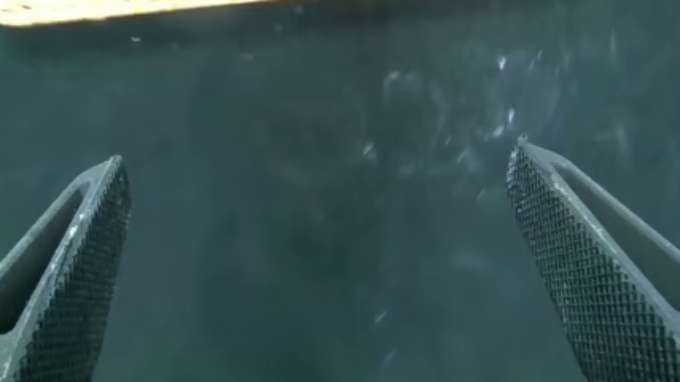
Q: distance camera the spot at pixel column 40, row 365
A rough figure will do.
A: 7cm
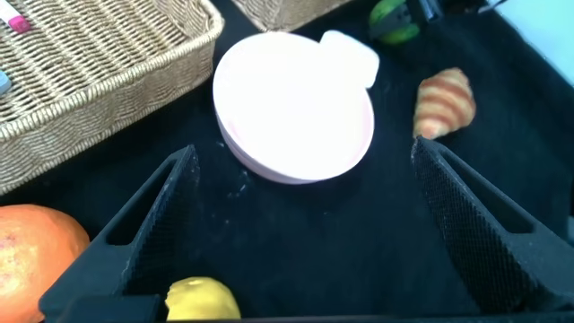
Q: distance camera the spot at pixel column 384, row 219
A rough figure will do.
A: 32cm
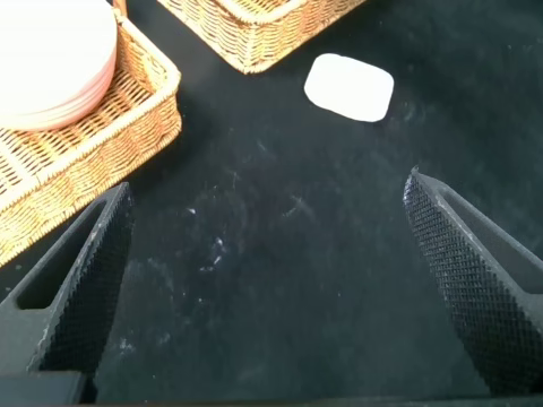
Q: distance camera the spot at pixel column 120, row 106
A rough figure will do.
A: 34cm
